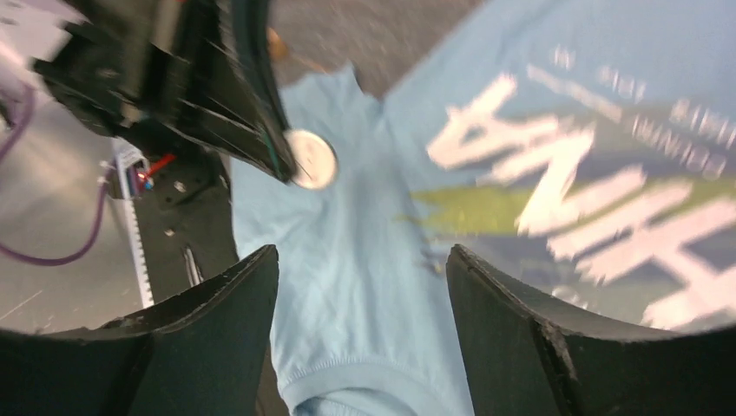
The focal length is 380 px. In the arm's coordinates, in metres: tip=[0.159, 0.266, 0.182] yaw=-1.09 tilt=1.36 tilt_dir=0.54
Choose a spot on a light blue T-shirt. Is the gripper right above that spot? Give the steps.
Light blue T-shirt: pixel (540, 153)
Going straight down, the gripper lands at: (422, 323)
Gap right in the picture ≈ 0.113 m
Gap up in the picture ≈ 0.139 m
Picture right, in the arm's axes = (cos(yaw), sin(yaw)) = (cos(-1.09), sin(-1.09)) = (0.462, -0.887)
Picture up, in the arm's axes = (-sin(yaw), cos(yaw)) = (0.887, 0.462)
Move = gap right * picture right + gap up * picture up = 0.113 * (0.462, -0.887) + 0.139 * (0.887, 0.462) = (0.175, -0.036) m
New position = tip + move = (0.159, 0.266) + (0.175, -0.036) = (0.334, 0.230) m
Length of the move = sqrt(0.175^2 + (-0.036)^2) = 0.179 m
Lined up (within 0.02 m)? 0.179 >= 0.02, so no
